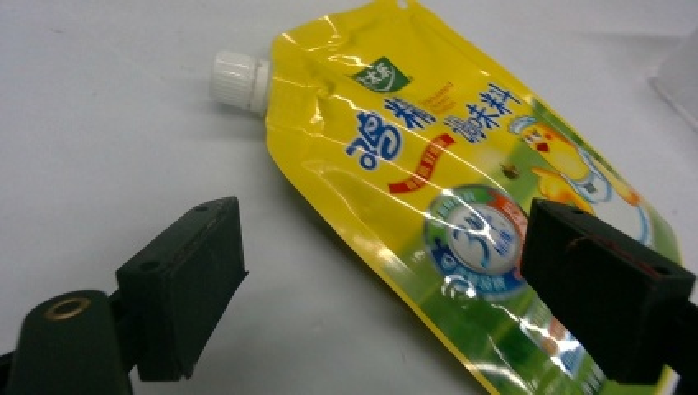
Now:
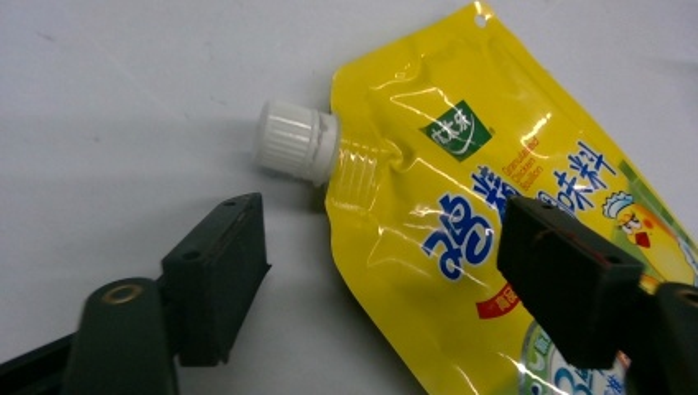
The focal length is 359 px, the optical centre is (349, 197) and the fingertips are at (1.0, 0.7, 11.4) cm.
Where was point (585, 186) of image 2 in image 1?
[493, 113]
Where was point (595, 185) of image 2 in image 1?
[501, 111]
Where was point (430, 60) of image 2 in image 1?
[357, 31]
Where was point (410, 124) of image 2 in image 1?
[338, 72]
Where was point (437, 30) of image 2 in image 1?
[363, 11]
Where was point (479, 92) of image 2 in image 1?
[401, 52]
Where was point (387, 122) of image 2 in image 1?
[318, 70]
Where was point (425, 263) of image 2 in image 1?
[348, 161]
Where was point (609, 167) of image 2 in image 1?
[515, 99]
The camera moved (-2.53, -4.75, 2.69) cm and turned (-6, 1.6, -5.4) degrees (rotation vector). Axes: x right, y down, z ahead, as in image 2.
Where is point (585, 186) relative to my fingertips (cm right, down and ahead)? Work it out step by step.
Same point in image 1: (493, 113)
Lens distortion: small
With the camera's turn undone = (493, 113) rotated by (6, -1.6, 5.4) degrees = (495, 87)
Disparity in y = 87 - 186 = -99 px
Pixels from centre = 87 - 197 = -110 px
Depth = (focal length · move down - pixels from centre · move ahead) / disparity = (359 · (-4.75) - (-110) · 2.69) / (-99) = (-1705.25 - (-295.9)) / (-99) = -1409.35 / (-99) = 14.2 cm
Right of the camera = (x - centre x) · depth / focal length = (585 - 349) · 14.2 / 359 = 9.3 cm
Down from the camera = (y - centre y) · depth / focal length = (186 - 197) · 14.2 / 359 = -0.4 cm
Offset = (right, down, depth) - fingertips = (9.3, -0.4, 14.2) - (1.0, 0.7, 11.4) = (8.3, -1.1, 2.8) cm
Would the fingertips close on that exact spot? no
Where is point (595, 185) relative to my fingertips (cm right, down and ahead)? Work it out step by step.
Same point in image 1: (501, 111)
Lens distortion: small
With the camera's turn undone = (501, 111) rotated by (6, -1.6, 5.4) degrees = (503, 86)
Disparity in y = 86 - 185 = -99 px
Pixels from centre = 86 - 197 = -111 px
Depth = (focal length · move down - pixels from centre · move ahead) / disparity = (359 · (-4.75) - (-111) · 2.69) / (-99) = (-1705.25 - (-298.59)) / (-99) = -1406.66 / (-99) = 14.2 cm
Right of the camera = (x - centre x) · depth / focal length = (595 - 349) · 14.2 / 359 = 9.7 cm
Down from the camera = (y - centre y) · depth / focal length = (185 - 197) · 14.2 / 359 = -0.5 cm
Offset = (right, down, depth) - fingertips = (9.7, -0.5, 14.2) - (1.0, 0.7, 11.4) = (8.7, -1.2, 2.8) cm
Would the fingertips close on that exact spot? no
